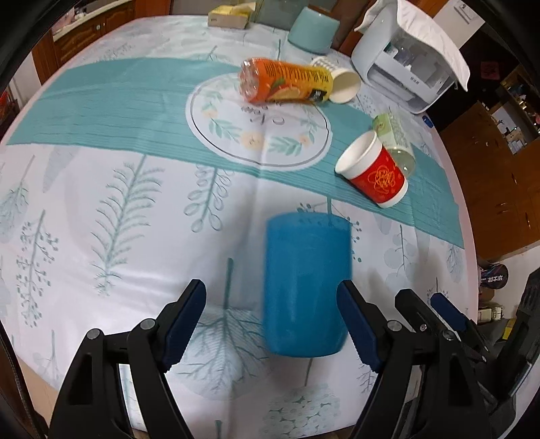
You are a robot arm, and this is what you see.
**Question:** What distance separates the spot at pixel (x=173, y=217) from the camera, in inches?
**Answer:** 6.7in

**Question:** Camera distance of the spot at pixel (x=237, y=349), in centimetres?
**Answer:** 14.9cm

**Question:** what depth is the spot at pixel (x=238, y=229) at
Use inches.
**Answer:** 7.2in

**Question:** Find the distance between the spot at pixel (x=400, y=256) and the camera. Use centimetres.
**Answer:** 23.5cm

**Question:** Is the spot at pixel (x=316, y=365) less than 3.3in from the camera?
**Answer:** Nope

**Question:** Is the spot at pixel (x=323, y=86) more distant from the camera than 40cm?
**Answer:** Nope

